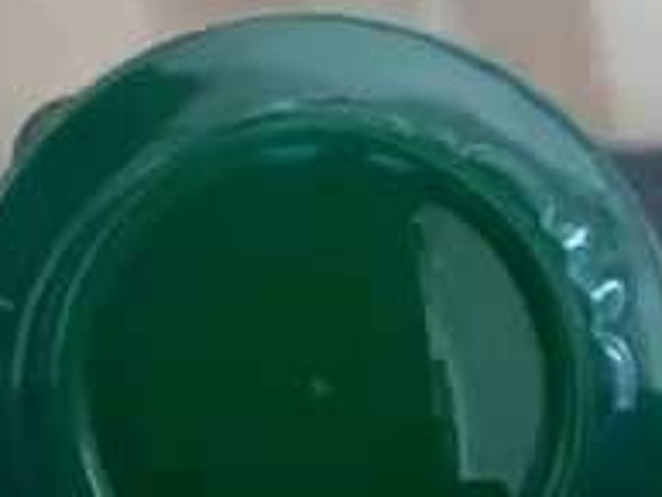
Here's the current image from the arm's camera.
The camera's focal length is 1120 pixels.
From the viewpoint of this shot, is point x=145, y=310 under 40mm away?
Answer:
no
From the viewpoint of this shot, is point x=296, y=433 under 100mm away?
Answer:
yes
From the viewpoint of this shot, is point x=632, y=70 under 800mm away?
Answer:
yes
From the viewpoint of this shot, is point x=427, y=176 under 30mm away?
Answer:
no
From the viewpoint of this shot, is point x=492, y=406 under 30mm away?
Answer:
no
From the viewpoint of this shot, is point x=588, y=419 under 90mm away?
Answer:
yes
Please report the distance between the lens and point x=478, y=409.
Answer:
Close to 66mm.
